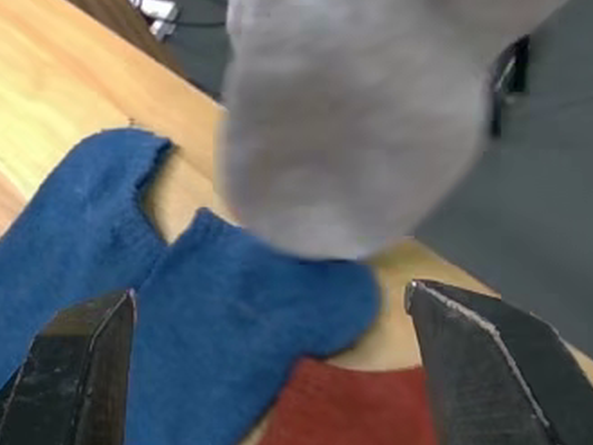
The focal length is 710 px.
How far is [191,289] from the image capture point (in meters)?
0.305

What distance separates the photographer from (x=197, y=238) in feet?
1.021

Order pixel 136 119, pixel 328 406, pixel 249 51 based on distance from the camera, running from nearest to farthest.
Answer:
pixel 249 51 → pixel 328 406 → pixel 136 119

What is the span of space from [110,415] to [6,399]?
0.042ft

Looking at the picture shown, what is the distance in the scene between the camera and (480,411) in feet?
0.266

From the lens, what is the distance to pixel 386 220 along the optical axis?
0.261m

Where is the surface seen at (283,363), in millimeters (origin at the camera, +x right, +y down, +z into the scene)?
(-5, 55, 273)

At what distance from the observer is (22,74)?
16.02 inches

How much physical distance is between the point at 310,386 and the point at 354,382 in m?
0.016

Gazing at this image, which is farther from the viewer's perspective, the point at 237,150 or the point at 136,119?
the point at 136,119

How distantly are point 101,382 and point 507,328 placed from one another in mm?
45

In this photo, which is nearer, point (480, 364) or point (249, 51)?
point (480, 364)

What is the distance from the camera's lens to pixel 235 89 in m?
0.200

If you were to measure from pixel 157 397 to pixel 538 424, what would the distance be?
0.781 feet

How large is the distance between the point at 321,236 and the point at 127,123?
14.8 cm

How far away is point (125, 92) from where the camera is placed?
0.374 meters

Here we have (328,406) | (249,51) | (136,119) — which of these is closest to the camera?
(249,51)

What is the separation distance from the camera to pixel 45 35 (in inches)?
16.45

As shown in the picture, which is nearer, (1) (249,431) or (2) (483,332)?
(2) (483,332)

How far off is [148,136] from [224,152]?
0.129 metres

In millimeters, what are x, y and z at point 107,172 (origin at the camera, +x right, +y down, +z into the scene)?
(-93, -24, 341)

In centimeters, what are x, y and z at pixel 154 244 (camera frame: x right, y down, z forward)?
(-6.5, 1.0, 31.8)

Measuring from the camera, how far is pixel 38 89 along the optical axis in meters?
0.397
